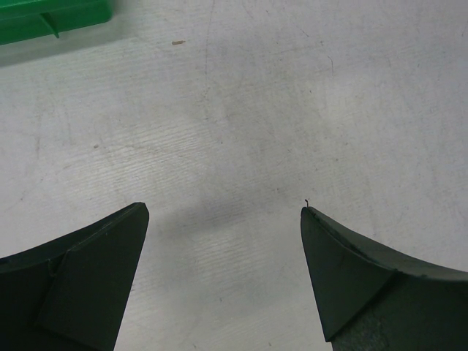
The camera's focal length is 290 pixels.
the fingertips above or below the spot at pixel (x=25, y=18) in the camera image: below
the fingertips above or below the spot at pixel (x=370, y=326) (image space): above
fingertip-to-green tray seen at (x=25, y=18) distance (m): 0.218
